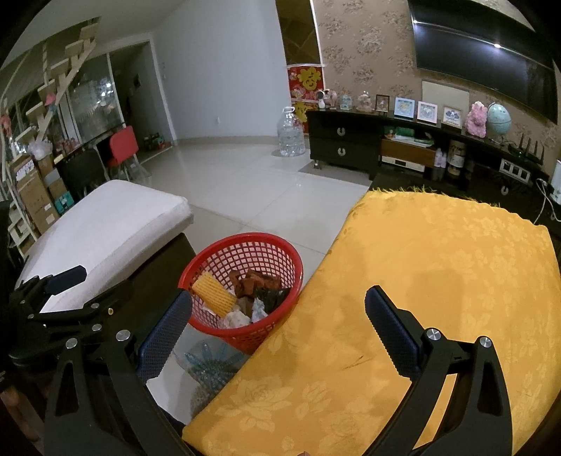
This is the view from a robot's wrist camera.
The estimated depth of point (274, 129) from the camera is 2070 millimetres.
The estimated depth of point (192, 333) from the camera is 438 millimetres.
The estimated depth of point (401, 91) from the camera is 1144 millimetres.
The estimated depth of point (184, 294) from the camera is 97 millimetres.
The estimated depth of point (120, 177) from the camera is 2027 millimetres.
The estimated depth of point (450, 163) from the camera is 1047 millimetres.
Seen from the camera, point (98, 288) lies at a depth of 367 millimetres.
